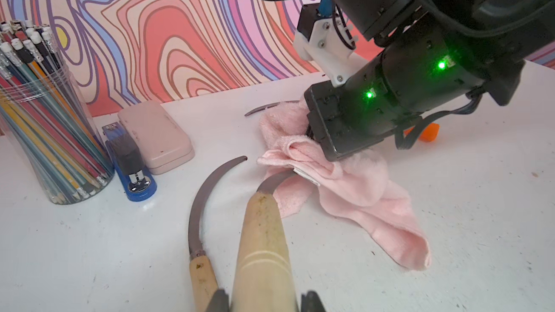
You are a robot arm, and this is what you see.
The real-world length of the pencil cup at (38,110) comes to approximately 14.5cm.
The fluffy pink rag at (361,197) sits 28.2cm from the camera.
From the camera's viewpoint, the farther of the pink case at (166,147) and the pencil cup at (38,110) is the pink case.
